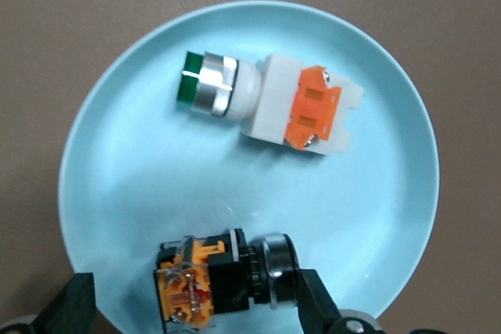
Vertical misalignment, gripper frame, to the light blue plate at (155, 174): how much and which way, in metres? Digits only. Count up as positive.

+0.048

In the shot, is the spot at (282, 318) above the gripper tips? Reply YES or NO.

NO

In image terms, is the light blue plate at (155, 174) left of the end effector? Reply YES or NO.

YES

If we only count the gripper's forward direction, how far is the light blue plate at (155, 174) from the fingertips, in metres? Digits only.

0.013

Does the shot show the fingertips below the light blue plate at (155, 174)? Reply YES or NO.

YES

